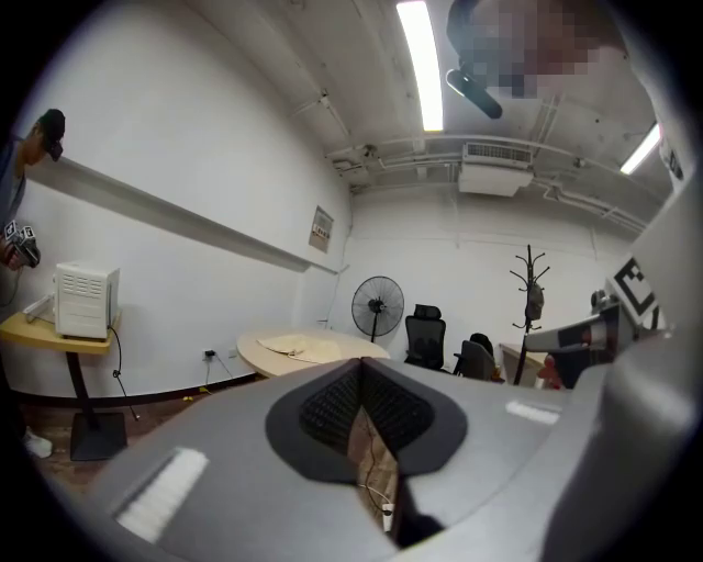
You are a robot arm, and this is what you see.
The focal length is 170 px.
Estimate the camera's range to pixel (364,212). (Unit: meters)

Roughly 2.772 m.

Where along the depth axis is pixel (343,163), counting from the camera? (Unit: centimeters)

214.0 cm from the camera.

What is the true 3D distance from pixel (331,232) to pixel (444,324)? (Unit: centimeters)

My estimate is 196.2 cm.

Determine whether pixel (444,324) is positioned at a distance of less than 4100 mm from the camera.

Yes

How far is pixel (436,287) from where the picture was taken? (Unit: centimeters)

About 214.9 cm from the camera.

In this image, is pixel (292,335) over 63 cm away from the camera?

Yes

